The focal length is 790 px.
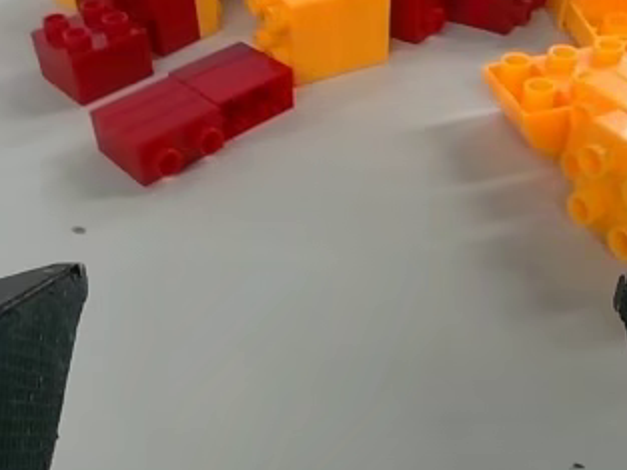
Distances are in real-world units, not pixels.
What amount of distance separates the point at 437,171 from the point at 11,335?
0.18m

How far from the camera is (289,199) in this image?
230mm

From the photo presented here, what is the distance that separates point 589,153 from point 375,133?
72 mm

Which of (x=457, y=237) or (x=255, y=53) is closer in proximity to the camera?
(x=457, y=237)

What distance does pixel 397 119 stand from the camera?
260 mm

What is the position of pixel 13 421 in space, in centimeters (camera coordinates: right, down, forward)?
(-2.9, 1.8, 7.6)

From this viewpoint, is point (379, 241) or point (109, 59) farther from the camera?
point (109, 59)

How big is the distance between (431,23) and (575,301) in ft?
0.47

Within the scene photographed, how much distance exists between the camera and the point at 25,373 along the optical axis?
0.08 m

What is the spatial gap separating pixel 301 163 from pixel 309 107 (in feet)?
0.10

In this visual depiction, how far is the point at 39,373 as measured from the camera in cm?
8.5

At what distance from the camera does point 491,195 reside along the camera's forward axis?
22.7 centimetres

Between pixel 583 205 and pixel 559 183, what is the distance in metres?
0.02

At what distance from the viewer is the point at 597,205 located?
20.6 centimetres

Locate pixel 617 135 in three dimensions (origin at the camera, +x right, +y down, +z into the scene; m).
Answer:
(0.074, -0.025, 0.195)

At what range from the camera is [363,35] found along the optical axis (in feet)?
0.91

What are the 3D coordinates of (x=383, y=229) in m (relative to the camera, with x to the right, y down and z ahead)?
(0.019, -0.002, 0.218)

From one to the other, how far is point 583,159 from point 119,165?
13.6cm

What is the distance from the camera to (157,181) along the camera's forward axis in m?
0.24

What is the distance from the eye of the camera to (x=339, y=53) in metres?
0.28

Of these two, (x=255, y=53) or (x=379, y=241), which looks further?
(x=255, y=53)
